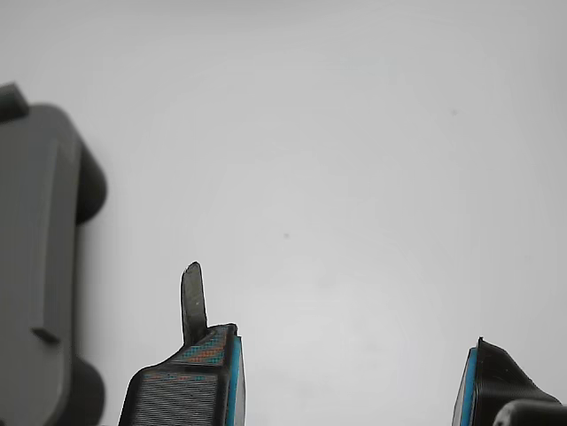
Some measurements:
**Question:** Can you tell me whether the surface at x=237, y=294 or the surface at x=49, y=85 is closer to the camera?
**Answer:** the surface at x=237, y=294

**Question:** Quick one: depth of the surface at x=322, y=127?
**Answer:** approximately 325mm

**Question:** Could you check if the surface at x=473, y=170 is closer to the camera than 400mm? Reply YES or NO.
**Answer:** YES

